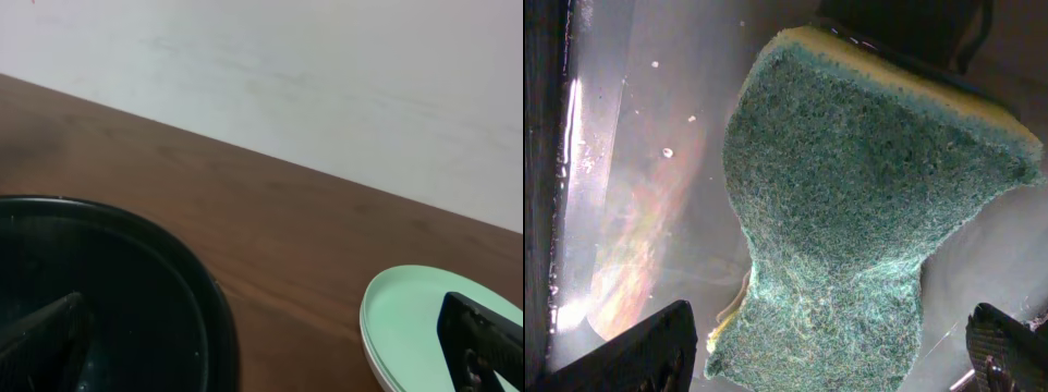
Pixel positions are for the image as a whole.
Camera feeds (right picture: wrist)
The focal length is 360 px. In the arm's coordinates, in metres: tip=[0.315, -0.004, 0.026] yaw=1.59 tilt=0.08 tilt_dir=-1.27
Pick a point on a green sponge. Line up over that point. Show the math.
Green sponge: pixel (860, 187)
Where the gripper would land: (831, 300)
Gap right in the image ≈ 0.008 m
Gap up in the image ≈ 0.039 m
Image right, in the arm's axes = (cos(yaw), sin(yaw)) = (cos(1.59), sin(1.59)) = (-0.019, 1.000)
Image up, in the arm's axes = (-sin(yaw), cos(yaw)) = (-1.000, -0.019)
Move = gap right × image right + gap up × image up = 0.008 × (-0.019, 1.000) + 0.039 × (-1.000, -0.019) = (-0.039, 0.007) m
Goal = tip + move = (0.315, -0.004) + (-0.039, 0.007) = (0.276, 0.003) m
Distance to move = √((-0.039)² + 0.007²) = 0.040 m
Lined up before the move (within 0.02 m)? 0.040 ≥ 0.02, so no
